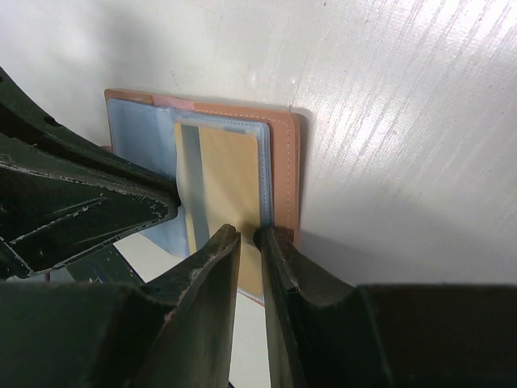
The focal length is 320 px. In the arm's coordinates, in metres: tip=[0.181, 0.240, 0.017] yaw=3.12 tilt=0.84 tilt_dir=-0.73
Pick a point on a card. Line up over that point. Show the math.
Card: pixel (225, 182)
Where the gripper would land: (255, 228)
Offset right in the picture ≈ -0.018 m
Offset up in the picture ≈ 0.020 m
Picture right, in the arm's axes = (cos(yaw), sin(yaw)) = (cos(3.12), sin(3.12)) = (-1.000, 0.022)
Picture up, in the arm's axes = (-sin(yaw), cos(yaw)) = (-0.022, -1.000)
Move = offset right × picture right + offset up × picture up = -0.018 × (-1.000, 0.022) + 0.020 × (-0.022, -1.000) = (0.018, -0.020) m
Goal = tip + move = (0.181, 0.240) + (0.018, -0.020) = (0.199, 0.220) m
Length of the move = √(0.018² + (-0.020)²) = 0.027 m
Lined up before moving (within 0.02 m)? 0.027 ≥ 0.02, so no
